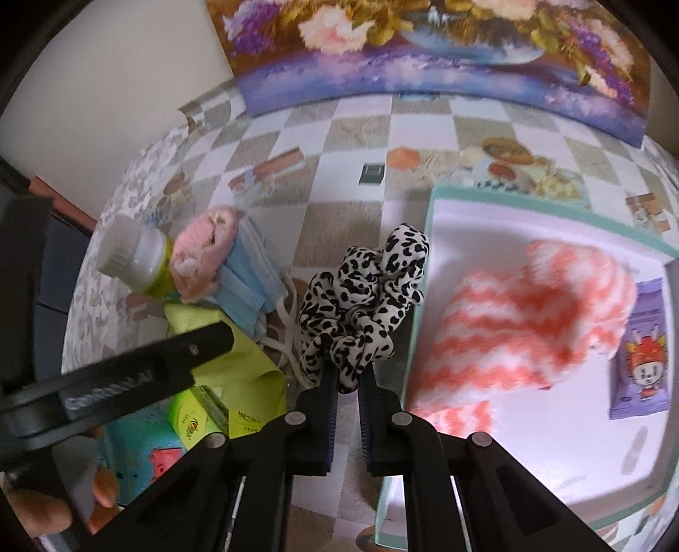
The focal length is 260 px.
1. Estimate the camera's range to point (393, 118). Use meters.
0.225
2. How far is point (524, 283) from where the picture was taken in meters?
0.116
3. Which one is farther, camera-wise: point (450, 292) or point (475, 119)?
point (475, 119)
